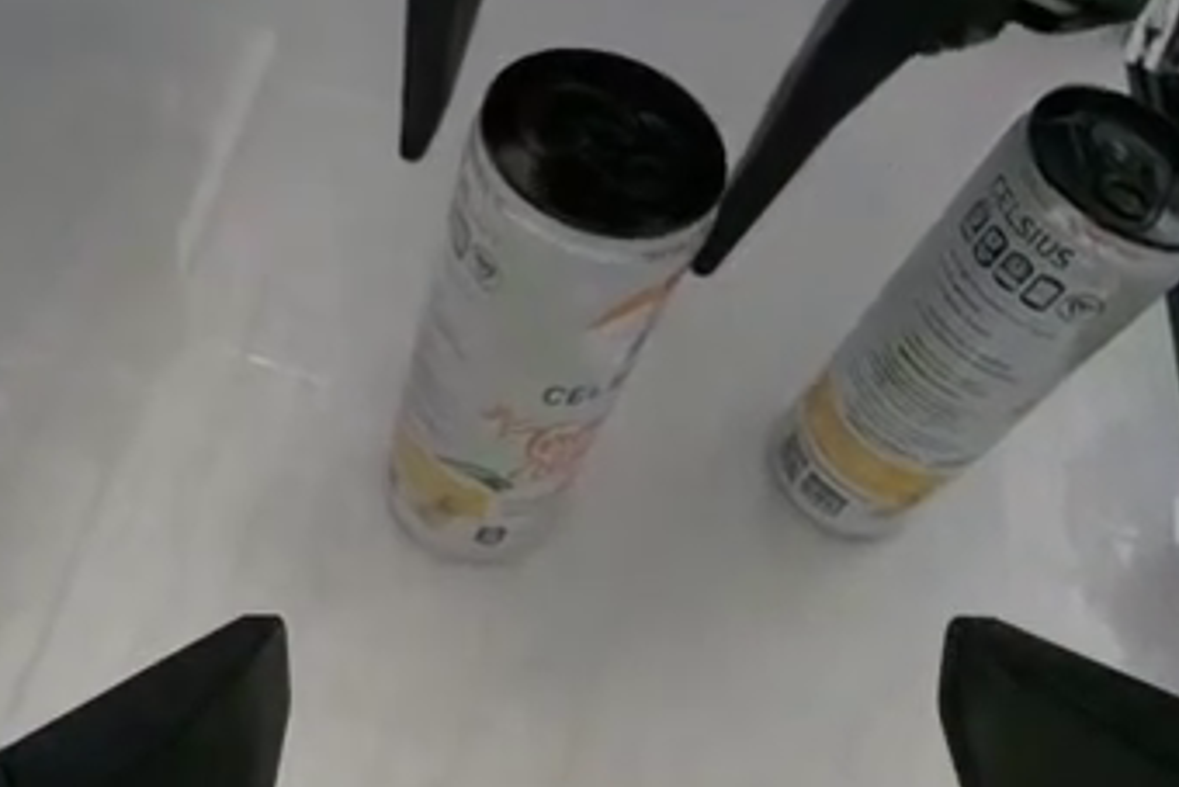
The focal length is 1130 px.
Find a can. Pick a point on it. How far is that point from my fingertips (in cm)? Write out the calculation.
Where the fingertips would meet: at (610, 663), depth ≈ 11.0 cm
Can: at (591, 175), depth ≈ 23.4 cm
Forward = object depth − fingertip depth = 23.4 − 11.0 = 12.4 cm
Right of the fingertips ≈ 0.8 cm
Down from the fingertips ≈ -8.0 cm
Straight-line distance = √(forward² + right² + down²) = √(12.4² + 0.8² + (-8.0)²) = 14.8 cm
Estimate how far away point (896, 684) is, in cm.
37.1
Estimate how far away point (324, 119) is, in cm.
43.9
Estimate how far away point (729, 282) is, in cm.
44.4
